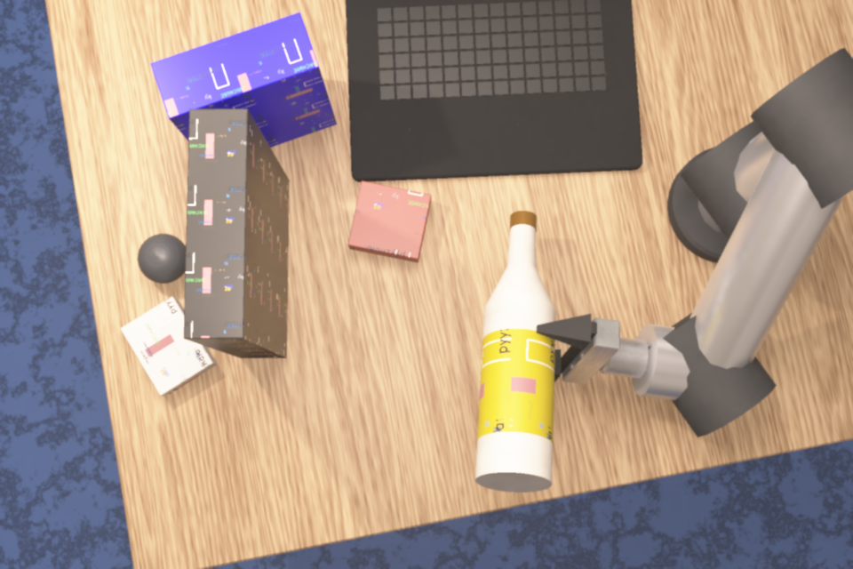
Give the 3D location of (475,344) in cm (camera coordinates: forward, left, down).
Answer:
(121.4, -5.6, 6.9)

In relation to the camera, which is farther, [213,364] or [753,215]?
[213,364]

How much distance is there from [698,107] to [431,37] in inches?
12.78

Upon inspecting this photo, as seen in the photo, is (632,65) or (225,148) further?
(632,65)

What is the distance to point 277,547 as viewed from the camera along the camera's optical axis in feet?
3.89

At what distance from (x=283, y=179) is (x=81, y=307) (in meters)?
0.93

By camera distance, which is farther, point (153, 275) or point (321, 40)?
point (321, 40)

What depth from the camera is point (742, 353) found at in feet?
3.57

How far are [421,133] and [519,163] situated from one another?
0.388 feet

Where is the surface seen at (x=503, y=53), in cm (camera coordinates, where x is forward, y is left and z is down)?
(124.5, -9.0, -27.0)

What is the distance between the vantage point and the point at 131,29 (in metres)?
1.26

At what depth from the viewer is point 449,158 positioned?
1.23 meters

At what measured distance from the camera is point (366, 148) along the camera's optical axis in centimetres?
123.2

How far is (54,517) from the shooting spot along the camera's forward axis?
191.5 cm

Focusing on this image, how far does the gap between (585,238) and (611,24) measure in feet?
0.84

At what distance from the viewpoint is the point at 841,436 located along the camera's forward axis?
3.931 feet

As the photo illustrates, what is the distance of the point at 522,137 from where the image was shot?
1.23 m
